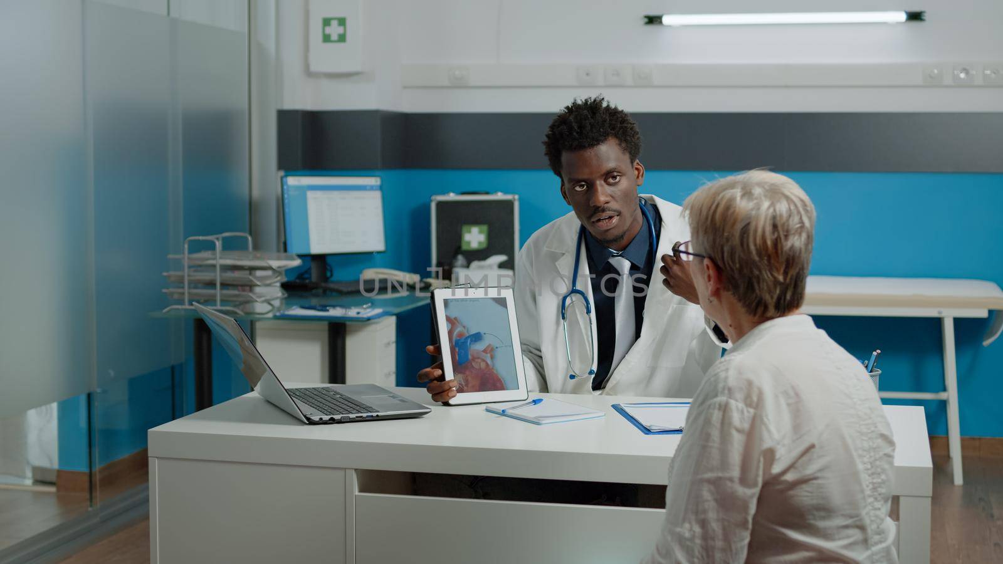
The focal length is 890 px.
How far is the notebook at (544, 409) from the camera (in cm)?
159.6
